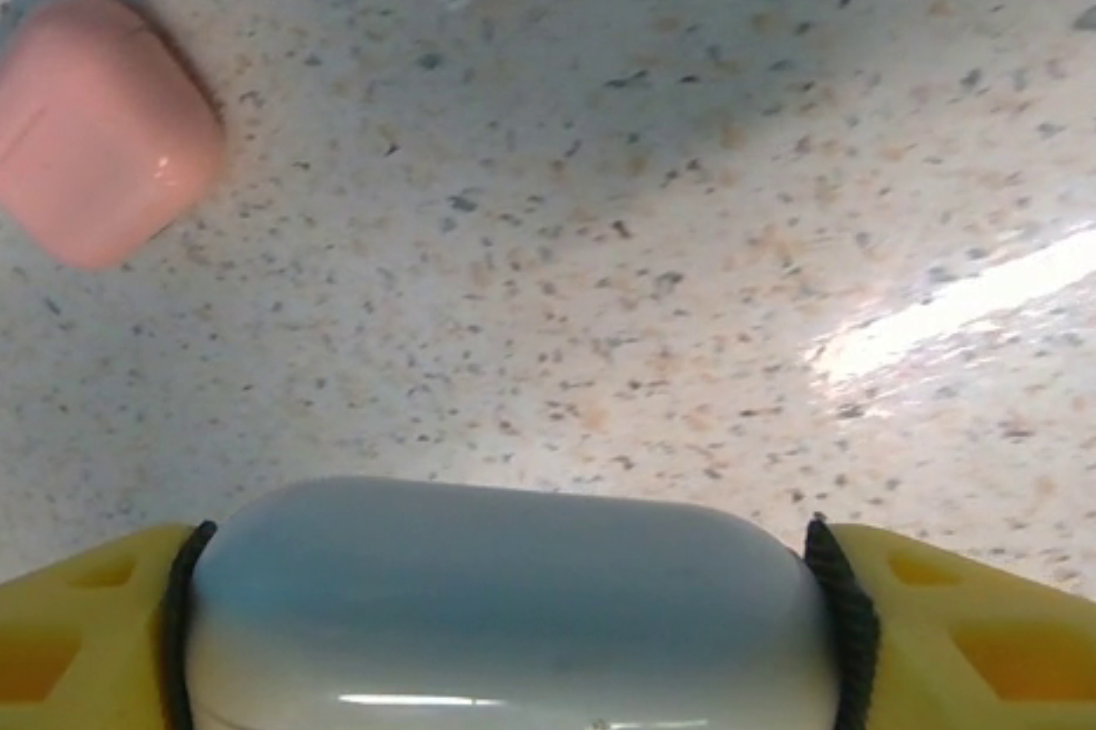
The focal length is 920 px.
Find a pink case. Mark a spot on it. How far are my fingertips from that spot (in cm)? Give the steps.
Where the fingertips would meet: at (514, 580), depth ≈ 9.3 cm
Pink case: at (92, 137), depth ≈ 16.6 cm
Ahead = object depth - fingertip depth = 16.6 - 9.3 = 7.3 cm
Right of the fingertips ≈ -7.5 cm
Down from the fingertips ≈ -5.3 cm
Distance = √(ahead² + right² + down²) = √(7.3² + (-7.5)² + (-5.3)²) = 11.7 cm
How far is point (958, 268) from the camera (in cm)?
13.2
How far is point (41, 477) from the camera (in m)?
0.29
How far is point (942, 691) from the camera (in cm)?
6.2
